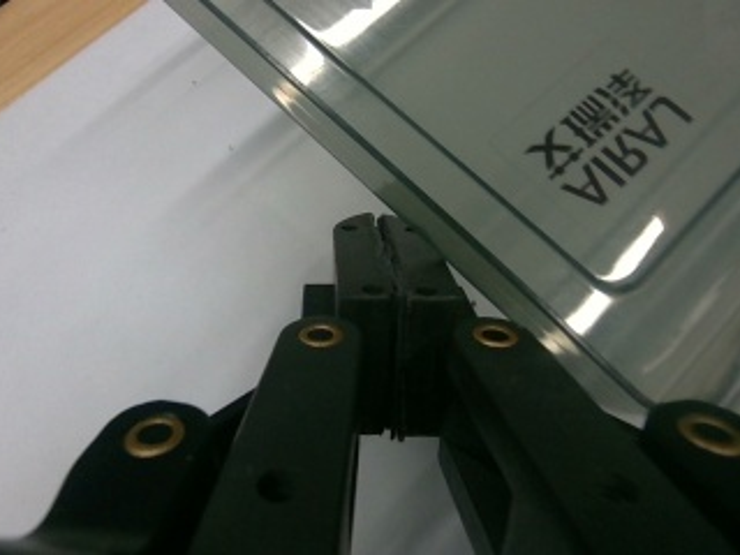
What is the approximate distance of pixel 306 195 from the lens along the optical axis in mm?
128

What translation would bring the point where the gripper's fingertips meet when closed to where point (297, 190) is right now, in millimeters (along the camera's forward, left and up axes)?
(16, 23, 29)

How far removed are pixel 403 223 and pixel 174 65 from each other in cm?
9.9

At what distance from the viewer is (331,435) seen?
5.7 cm

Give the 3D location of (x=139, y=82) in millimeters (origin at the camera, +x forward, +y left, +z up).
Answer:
(155, 74, 63)

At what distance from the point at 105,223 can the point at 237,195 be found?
38 mm

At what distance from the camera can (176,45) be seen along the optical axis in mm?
160

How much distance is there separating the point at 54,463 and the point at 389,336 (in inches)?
3.24

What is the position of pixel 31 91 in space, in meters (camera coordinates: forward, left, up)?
(0.160, 0.114, 0.063)

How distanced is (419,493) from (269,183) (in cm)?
8.3

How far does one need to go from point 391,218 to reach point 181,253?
0.055 m

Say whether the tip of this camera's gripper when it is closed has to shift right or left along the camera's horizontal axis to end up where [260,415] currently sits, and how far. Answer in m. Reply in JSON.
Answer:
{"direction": "left", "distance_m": 0.017}

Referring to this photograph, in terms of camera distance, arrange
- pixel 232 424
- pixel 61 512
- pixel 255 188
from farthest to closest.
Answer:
pixel 255 188 → pixel 232 424 → pixel 61 512

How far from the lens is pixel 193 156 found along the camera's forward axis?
0.139 m

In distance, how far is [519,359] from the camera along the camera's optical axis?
0.073m

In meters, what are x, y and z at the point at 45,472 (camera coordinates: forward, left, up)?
(0.106, 0.072, -0.043)

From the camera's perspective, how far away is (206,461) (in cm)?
6.0

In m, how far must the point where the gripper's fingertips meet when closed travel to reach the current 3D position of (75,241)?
0.088

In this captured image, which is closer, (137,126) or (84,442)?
(84,442)

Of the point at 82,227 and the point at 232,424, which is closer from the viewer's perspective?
the point at 232,424

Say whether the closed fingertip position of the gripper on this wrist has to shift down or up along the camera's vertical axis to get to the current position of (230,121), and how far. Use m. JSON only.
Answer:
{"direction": "up", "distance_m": 0.052}

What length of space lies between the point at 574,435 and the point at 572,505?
0.035 feet

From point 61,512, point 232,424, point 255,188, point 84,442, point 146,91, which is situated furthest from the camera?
point 146,91

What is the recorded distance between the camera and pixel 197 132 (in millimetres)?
143

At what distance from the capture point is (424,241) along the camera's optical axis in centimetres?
10.3

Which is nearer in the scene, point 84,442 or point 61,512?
point 61,512

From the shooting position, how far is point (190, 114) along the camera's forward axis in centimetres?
14.6
